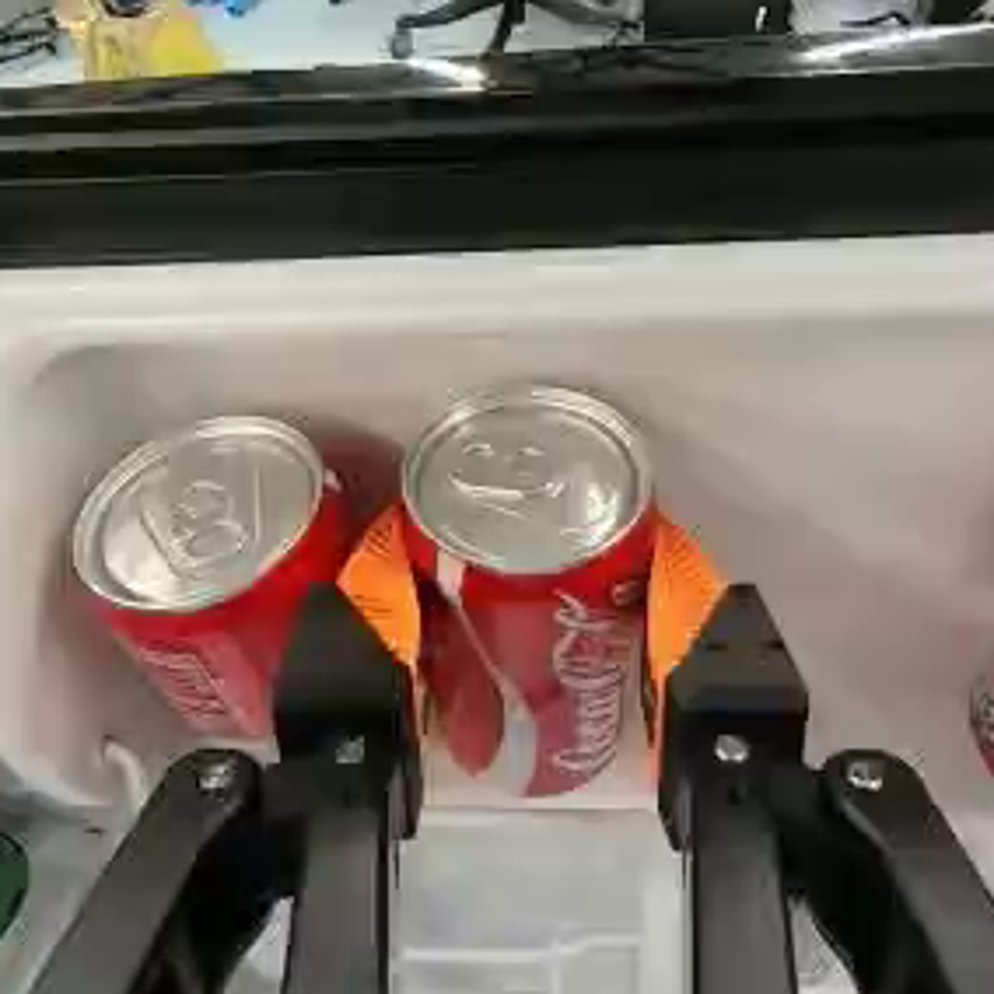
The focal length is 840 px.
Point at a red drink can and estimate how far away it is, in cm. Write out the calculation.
Location: (530, 481)
Edges: (436, 599), (646, 581)
Span in pixels = √((646 − 436)² + (599 − 581)²) = 211 px
True span ≈ 4.3 cm
Distance from the camera = focal length × true span ÷ span in pixels = 840 × 4.3 ÷ 211 = 17.1 cm
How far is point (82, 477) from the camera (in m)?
0.190
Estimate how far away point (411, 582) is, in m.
0.170
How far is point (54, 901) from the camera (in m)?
0.428
